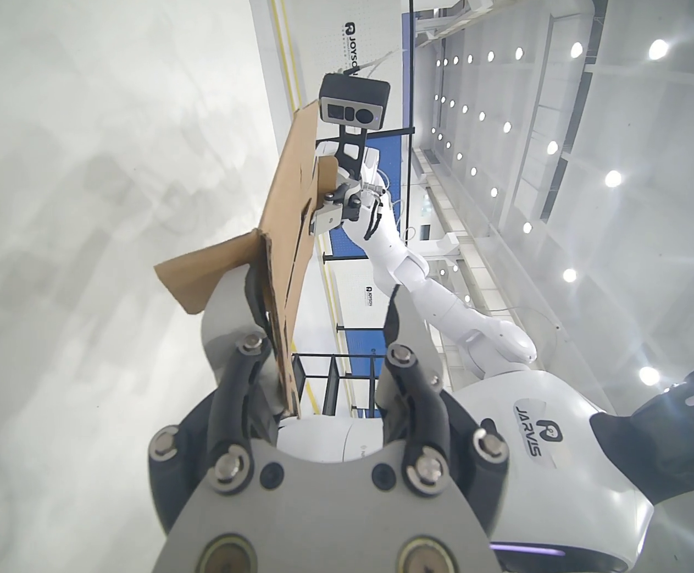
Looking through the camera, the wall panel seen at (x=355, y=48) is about 2.25m away.
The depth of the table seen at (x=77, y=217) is 0.18m.
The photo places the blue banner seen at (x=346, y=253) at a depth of 3.56m.
